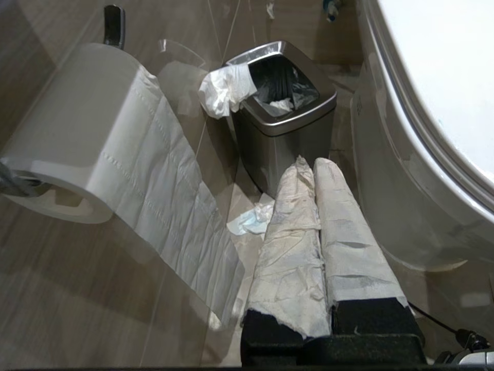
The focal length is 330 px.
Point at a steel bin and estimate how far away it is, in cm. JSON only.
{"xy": [284, 118], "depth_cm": 59.7}
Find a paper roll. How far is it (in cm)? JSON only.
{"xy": [78, 134], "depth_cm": 18.1}
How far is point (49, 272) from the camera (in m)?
0.27
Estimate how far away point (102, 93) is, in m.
0.20
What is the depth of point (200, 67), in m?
0.58
